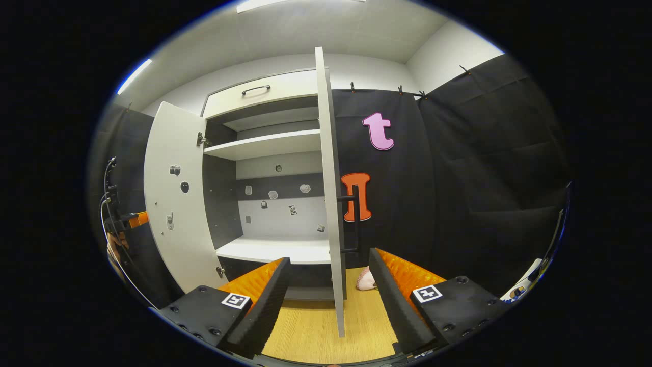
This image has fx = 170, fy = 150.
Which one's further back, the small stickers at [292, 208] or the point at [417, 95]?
the point at [417, 95]
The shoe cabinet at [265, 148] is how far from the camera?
0.507 m
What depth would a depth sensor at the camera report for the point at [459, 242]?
0.550 m
